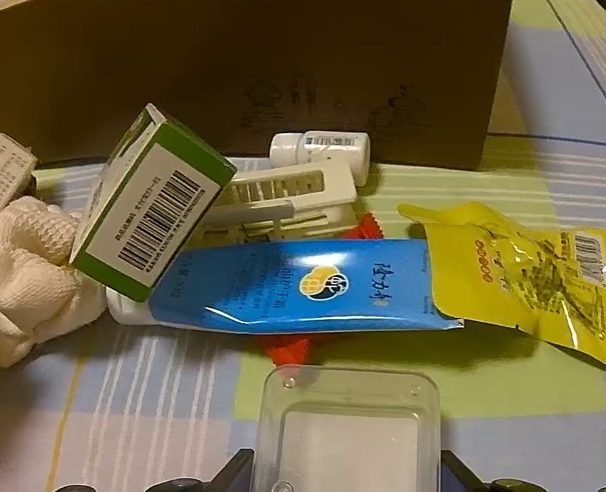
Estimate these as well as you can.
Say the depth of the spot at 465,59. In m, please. 0.206 meters
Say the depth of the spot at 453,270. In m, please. 0.167 meters
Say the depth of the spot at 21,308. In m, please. 0.176 meters
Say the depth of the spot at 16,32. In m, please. 0.225 meters
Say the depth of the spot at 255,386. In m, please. 0.183 meters
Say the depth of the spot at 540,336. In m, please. 0.176 meters
